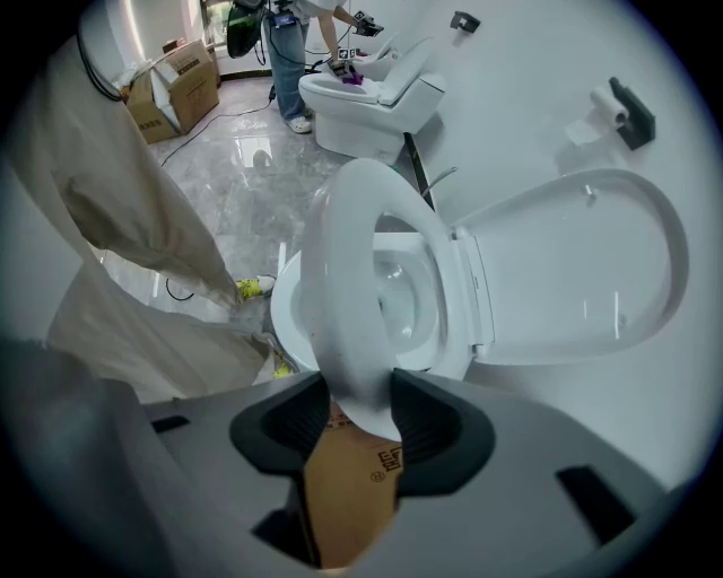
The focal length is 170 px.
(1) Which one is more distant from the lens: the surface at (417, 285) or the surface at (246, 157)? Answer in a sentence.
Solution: It's the surface at (246, 157).
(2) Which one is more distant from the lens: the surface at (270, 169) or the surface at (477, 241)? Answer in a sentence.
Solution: It's the surface at (270, 169).
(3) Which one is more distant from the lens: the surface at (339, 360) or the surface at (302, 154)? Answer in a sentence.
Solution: It's the surface at (302, 154).
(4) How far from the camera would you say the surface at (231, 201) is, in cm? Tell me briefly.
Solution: Maybe 71.1 cm.
